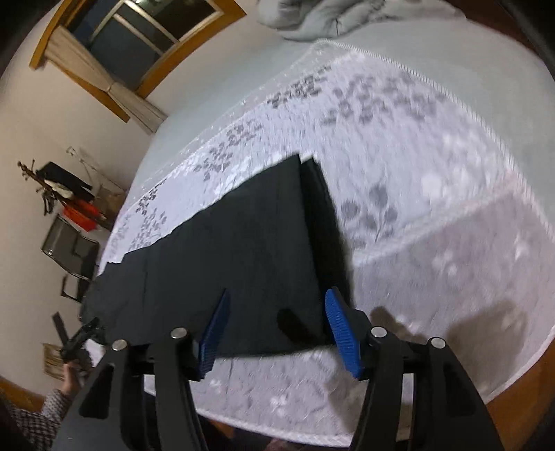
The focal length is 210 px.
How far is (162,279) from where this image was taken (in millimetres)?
316

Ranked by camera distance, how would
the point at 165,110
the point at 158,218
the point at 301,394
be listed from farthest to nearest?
the point at 165,110 > the point at 158,218 > the point at 301,394

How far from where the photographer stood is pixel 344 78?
1.038ft

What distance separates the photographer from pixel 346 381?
135mm

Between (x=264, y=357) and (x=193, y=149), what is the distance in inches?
25.99

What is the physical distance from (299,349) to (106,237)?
8.903ft

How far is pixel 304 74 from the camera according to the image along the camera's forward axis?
1.416 feet

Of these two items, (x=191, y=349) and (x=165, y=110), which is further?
(x=165, y=110)

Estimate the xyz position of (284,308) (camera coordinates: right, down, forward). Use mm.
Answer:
(6, 64, 181)

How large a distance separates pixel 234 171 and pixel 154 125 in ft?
6.87

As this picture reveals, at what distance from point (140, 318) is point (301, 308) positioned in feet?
1.04

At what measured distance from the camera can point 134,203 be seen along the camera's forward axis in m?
0.76

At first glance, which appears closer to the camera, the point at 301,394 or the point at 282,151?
the point at 301,394

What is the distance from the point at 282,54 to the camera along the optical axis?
68.2 centimetres

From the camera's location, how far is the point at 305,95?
36.8 cm

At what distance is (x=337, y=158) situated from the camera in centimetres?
23.9

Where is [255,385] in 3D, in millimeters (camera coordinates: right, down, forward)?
(-22, 149, 176)
